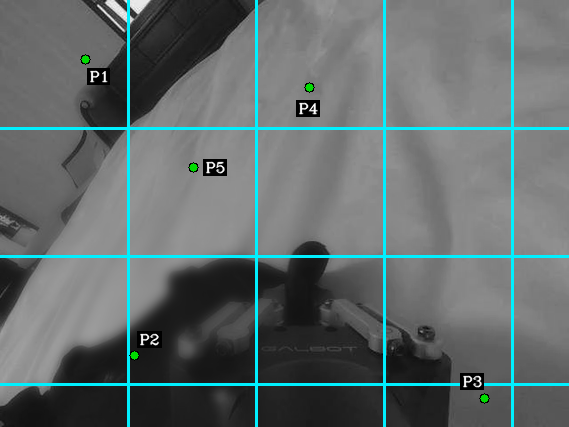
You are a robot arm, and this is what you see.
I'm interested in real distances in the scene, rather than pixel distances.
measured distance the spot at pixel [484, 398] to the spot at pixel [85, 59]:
355.9 centimetres
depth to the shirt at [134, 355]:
30.6 centimetres
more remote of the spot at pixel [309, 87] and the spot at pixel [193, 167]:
the spot at pixel [193, 167]
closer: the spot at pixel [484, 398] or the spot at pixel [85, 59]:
the spot at pixel [484, 398]
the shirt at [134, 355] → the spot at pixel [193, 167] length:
30.0 centimetres
